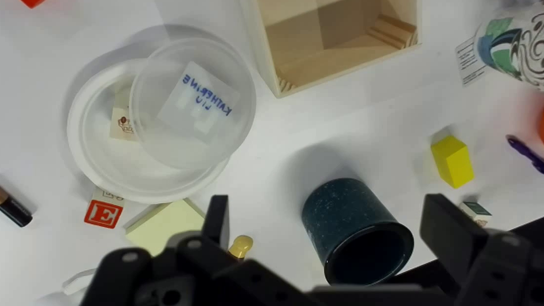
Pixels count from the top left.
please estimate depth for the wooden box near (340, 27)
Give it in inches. 13.8 inches
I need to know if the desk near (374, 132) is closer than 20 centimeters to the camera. no
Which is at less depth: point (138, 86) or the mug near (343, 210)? point (138, 86)
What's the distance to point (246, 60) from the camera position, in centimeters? 34.4 centimeters
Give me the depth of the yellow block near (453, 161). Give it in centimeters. 45.8 centimeters
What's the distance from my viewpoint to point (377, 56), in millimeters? 315 millimeters
